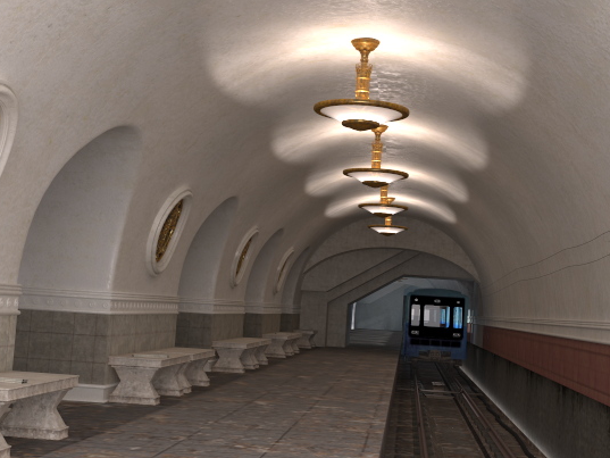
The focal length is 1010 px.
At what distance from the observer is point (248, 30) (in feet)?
31.4

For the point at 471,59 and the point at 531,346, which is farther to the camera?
the point at 531,346

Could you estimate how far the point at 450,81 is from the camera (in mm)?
11552

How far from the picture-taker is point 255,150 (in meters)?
14.4

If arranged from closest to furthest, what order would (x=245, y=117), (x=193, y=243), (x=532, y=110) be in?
(x=532, y=110)
(x=245, y=117)
(x=193, y=243)

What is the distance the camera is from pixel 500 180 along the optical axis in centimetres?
1547

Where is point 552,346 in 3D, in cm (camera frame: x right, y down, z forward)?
(386, 182, 1565)

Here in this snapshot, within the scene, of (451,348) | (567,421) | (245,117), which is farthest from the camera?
(451,348)

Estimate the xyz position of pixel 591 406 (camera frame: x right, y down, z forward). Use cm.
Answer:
(363, 224, 1271)

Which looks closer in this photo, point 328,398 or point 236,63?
point 236,63

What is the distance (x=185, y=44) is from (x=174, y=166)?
301 cm

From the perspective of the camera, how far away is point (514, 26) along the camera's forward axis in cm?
860

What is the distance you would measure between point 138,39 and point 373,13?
94.4 inches

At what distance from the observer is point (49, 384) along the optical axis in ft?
25.5

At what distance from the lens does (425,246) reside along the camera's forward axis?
2947cm

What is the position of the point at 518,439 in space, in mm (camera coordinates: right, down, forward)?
(3863, 3798, 18179)

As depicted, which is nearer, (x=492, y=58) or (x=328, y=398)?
(x=492, y=58)

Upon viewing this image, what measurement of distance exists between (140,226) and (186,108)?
1.82 meters

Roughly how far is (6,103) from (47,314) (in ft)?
15.2

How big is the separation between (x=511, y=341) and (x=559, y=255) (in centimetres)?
779

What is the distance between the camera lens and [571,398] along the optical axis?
46.6 feet

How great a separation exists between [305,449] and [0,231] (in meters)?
3.06

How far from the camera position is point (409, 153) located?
17.7 meters
